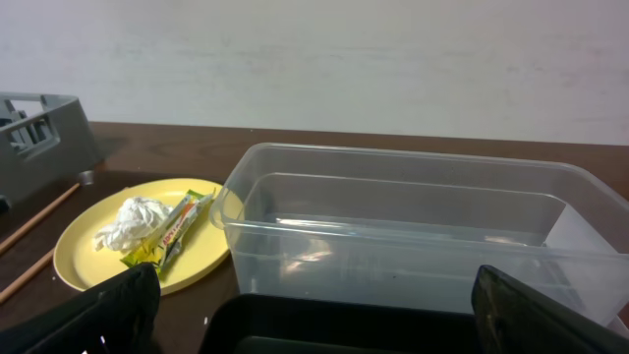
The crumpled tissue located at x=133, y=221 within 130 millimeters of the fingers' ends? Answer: No
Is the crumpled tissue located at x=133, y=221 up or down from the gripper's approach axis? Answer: Down
